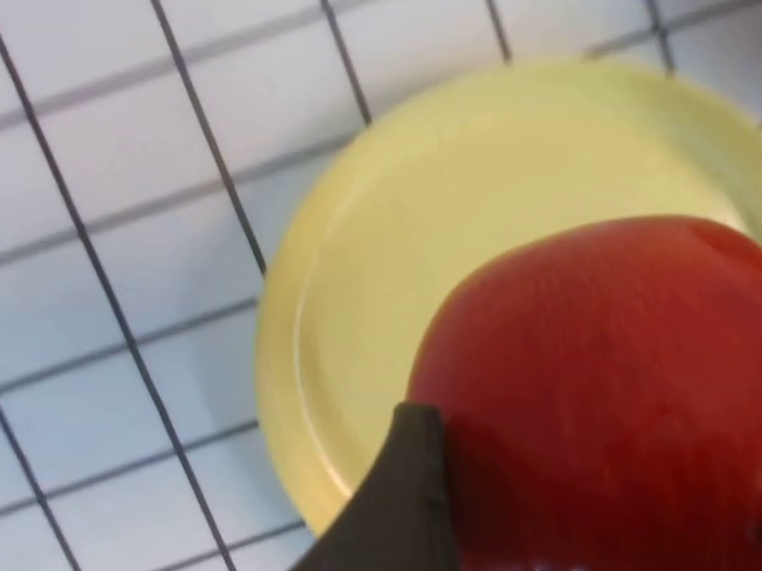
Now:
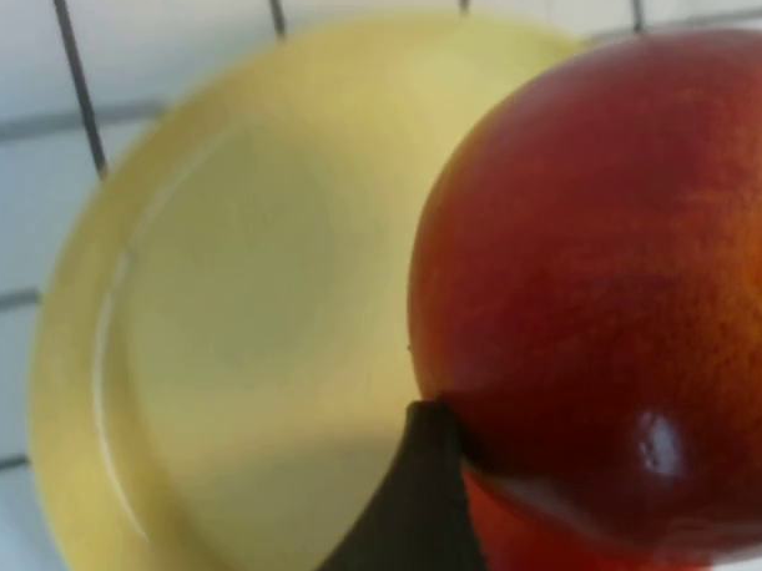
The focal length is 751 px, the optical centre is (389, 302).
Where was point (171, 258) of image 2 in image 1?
[301, 274]
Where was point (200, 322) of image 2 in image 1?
[329, 320]
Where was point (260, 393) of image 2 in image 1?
[382, 370]
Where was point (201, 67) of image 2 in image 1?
[304, 124]
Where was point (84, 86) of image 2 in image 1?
[222, 154]
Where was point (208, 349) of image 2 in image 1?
[338, 340]
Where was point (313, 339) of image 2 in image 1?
[418, 323]
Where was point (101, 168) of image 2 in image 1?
[243, 213]
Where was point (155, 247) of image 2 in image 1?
[288, 267]
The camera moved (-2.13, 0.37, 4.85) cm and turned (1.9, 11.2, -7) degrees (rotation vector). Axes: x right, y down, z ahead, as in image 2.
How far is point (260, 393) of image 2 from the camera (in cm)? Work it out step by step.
In image 1: (382, 370)
Lens distortion: small
Without the rotation = (382, 370) rotated by (-1.9, -11.2, 7) degrees = (223, 386)
Parallax in x = 223 − 260 = -37 px
Pixels from centre = 223 − 389 = -166 px
Depth = (focal length × move right − pixels from centre × move ahead) ÷ parallax = (751 × (-2.13) − (-166) × 4.85) ÷ (-37) = (-1599.63 − (-805.1)) ÷ (-37) = -794.53 ÷ (-37) = 21.5 cm
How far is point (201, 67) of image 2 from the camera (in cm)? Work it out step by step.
In image 1: (304, 124)
Lens distortion: small
Without the rotation = (304, 124) rotated by (-1.9, -11.2, 7) degrees = (174, 125)
Parallax in y = 125 − 67 = 58 px
Pixels from centre = 125 − 302 = -177 px
Depth = (focal length × move down − pixels from centre × move ahead) ÷ parallax = (751 × 0.37 − (-177) × 4.85) ÷ 58 = (277.87 − (-858.45)) ÷ 58 = 1136.32 ÷ 58 = 19.6 cm
